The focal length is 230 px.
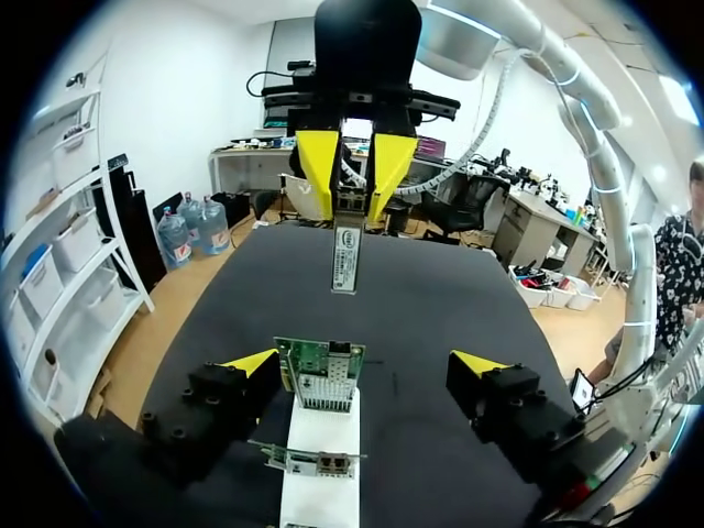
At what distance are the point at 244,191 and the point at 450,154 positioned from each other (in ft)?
9.249

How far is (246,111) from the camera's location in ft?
7.287

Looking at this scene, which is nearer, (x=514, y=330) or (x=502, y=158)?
(x=514, y=330)

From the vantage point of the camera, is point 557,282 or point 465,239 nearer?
point 557,282

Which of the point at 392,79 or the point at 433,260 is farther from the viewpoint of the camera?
the point at 433,260

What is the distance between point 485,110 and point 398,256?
9.495 feet

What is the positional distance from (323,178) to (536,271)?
6.951 ft

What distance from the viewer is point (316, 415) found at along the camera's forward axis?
225 millimetres

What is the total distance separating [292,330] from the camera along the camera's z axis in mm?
332

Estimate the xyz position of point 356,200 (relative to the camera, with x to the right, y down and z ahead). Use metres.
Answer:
(-0.003, -0.037, 0.122)

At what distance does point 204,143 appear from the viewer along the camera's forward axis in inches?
69.66

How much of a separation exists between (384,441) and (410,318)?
8.42 inches

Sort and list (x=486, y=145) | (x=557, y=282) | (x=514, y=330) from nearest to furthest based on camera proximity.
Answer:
(x=514, y=330) < (x=557, y=282) < (x=486, y=145)

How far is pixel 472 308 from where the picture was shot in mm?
416

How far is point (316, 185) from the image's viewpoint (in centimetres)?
12.0

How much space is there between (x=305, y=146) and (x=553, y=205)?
306.8 centimetres

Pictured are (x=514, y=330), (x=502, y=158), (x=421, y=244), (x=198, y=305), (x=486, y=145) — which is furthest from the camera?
(x=486, y=145)

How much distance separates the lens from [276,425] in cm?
21.1

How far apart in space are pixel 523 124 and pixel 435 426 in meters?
3.328

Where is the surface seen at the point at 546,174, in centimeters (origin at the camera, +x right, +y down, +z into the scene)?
(247.6, -128.0, 220.2)

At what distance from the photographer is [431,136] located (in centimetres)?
240.7

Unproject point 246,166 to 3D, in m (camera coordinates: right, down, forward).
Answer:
(-1.627, -1.436, 2.728)

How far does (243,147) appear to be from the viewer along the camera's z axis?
2.025 metres
